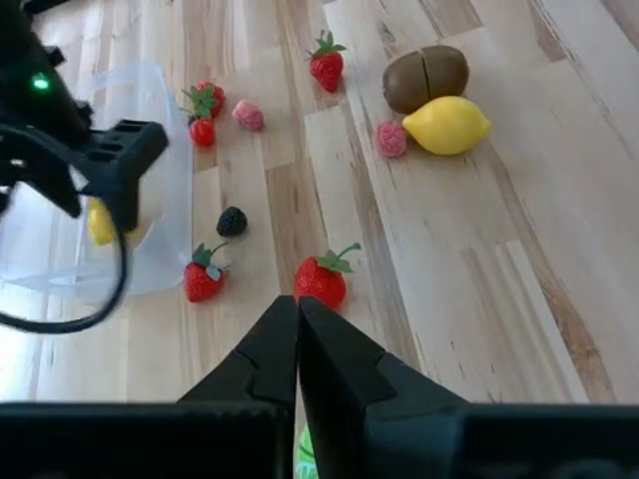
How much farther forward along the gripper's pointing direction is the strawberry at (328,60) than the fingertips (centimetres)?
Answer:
Around 31.7 cm forward.
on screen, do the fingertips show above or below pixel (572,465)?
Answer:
In the image, the fingertips are above pixel (572,465).
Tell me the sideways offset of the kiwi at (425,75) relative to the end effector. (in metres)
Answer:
Roughly 0.112 m to the right.
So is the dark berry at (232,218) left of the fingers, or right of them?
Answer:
The answer is left.
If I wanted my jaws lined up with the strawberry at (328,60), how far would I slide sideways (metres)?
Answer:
0.045 m to the right, roughly.
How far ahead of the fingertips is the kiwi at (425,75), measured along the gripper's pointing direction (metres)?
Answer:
0.256 m forward.
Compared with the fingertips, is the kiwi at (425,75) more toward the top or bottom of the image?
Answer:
The kiwi at (425,75) is closer to the top edge than the fingertips.
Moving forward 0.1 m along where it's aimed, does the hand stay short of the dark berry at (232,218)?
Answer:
yes
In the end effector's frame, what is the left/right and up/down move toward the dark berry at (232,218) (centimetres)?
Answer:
Go 3.7 cm to the left and 4.5 cm down.
